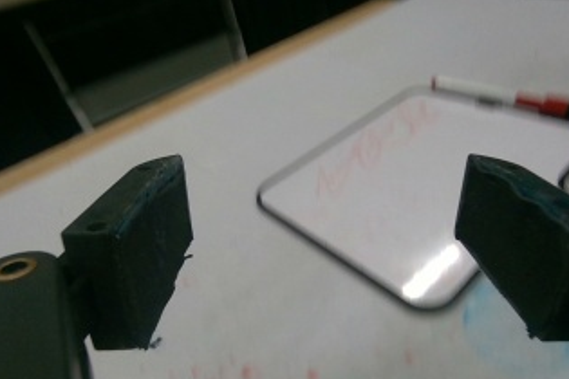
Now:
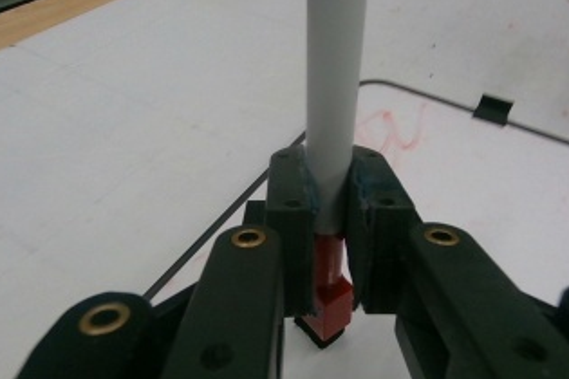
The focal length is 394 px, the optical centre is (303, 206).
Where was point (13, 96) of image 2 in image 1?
[232, 103]
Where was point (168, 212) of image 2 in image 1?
[301, 143]
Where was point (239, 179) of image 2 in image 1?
[337, 131]
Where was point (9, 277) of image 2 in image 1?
[234, 165]
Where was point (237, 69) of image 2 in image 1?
[346, 84]
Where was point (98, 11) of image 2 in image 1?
[273, 62]
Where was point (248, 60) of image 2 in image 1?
[353, 79]
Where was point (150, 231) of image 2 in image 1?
[292, 150]
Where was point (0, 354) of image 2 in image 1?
[231, 186]
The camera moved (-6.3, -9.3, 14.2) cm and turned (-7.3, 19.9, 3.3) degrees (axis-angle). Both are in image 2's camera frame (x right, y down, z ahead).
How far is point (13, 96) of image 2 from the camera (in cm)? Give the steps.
Match in image 1: (232, 103)
Lens distortion: small
Corrected for the turn = (232, 103) rotated by (7.3, -19.9, -3.3) degrees = (58, 37)
Shift in y = 37 - 96 = -59 px
Pixels from centre = 37 - 206 = -169 px
Depth = (focal length * move down - pixels from centre * move ahead) / shift = (394 * (-9.3) - (-169) * 14.2) / (-59) = (-3664.2 - (-2399.8)) / (-59) = -1264.4 / (-59) = 21.4 cm
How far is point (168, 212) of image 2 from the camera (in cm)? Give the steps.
Match in image 1: (301, 143)
Lens distortion: small
Corrected for the turn = (301, 143) rotated by (7.3, -19.9, -3.3) degrees = (150, 88)
Shift in y = 88 - 212 = -124 px
Pixels from centre = 88 - 206 = -118 px
Depth = (focal length * move down - pixels from centre * move ahead) / shift = (394 * (-9.3) - (-118) * 14.2) / (-124) = (-3664.2 - (-1675.6)) / (-124) = -1988.6 / (-124) = 16.0 cm
